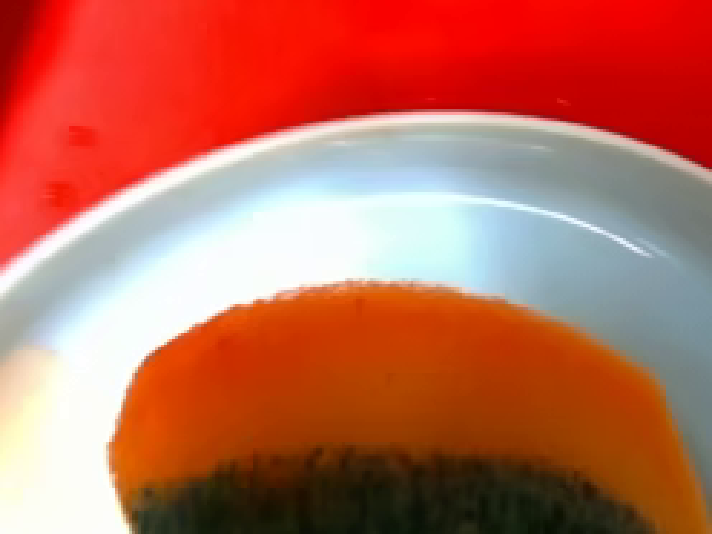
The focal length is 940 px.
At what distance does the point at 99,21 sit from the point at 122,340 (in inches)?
1.77

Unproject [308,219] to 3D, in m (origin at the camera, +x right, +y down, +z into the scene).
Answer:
(-0.007, -0.007, 0.141)

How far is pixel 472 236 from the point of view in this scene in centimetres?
14.4

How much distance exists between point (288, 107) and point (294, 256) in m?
0.022

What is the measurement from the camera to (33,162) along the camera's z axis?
0.134 metres

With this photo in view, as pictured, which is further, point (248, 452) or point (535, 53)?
point (535, 53)

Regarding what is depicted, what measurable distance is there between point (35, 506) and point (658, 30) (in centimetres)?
12.1

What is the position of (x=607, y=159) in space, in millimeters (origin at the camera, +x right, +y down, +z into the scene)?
(37, -15, 137)

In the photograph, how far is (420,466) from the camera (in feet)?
0.247

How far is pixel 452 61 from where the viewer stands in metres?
0.141

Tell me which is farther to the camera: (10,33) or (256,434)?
(10,33)

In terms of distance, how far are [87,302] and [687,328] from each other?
0.309 feet

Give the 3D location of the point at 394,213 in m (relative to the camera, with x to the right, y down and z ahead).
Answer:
(0.006, -0.008, 0.142)

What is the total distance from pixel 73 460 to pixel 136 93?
56mm

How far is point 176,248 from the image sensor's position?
0.139 meters

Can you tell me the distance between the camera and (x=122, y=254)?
13.7cm

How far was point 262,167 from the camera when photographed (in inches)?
5.29

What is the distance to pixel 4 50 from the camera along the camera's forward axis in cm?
12.9

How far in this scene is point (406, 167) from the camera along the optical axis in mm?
138
